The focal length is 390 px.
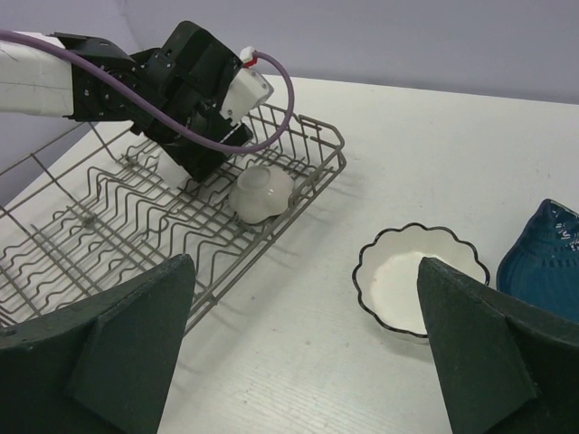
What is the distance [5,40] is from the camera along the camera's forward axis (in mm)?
311

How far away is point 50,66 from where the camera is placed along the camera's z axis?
320 mm

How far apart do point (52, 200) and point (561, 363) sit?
78.1 cm

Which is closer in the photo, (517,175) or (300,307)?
(300,307)

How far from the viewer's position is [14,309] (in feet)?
1.814

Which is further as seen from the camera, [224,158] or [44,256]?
[44,256]

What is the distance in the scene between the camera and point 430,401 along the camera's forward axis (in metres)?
0.372

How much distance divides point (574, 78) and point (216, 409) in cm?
68.0

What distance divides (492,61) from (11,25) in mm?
819

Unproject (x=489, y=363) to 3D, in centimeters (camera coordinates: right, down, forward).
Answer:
(4.6, 3.4, 8.7)

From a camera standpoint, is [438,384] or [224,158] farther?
[224,158]

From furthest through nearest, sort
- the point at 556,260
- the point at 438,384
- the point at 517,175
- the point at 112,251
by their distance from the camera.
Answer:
the point at 112,251 → the point at 517,175 → the point at 556,260 → the point at 438,384

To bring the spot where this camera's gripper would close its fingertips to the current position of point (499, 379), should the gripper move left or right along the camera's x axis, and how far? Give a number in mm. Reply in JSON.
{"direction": "right", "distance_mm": 40}

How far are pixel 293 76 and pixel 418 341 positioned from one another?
60.4 centimetres

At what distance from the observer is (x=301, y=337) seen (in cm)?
44.5

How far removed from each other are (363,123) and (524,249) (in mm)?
340

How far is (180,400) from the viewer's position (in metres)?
0.428

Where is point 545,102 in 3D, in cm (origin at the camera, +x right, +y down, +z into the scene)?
(41.6, -18.6, 60.9)

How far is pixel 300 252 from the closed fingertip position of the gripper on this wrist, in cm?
37.4

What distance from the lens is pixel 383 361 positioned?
0.407m

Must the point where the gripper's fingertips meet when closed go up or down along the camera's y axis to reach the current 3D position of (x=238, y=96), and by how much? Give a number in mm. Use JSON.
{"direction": "up", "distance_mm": 151}

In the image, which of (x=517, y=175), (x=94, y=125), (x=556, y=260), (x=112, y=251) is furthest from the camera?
(x=94, y=125)

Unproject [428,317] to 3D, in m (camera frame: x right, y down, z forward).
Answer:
(0.048, 0.035, 0.133)

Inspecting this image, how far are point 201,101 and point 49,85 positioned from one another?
5.19 inches

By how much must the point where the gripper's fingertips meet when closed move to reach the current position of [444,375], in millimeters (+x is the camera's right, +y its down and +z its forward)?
(41, 31, -32)

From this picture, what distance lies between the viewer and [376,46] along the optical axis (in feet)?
2.231

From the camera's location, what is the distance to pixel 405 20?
623 mm
